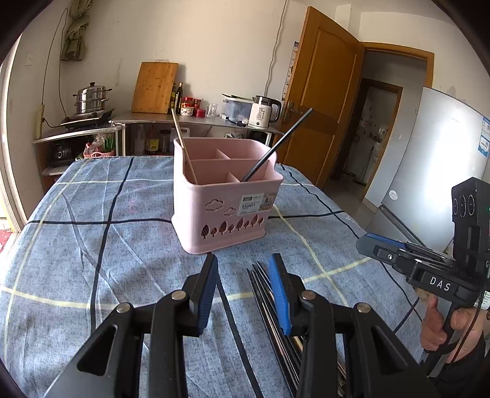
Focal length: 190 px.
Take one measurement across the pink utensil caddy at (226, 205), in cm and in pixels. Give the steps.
Real size ≈ 17.3 cm
Endpoints: (225, 246), (229, 138)
Size in pixels = √((229 - 225)² + (246 - 138)²) = 108 px
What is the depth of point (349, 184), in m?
3.189
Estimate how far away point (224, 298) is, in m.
0.210
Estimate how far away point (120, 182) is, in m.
0.364
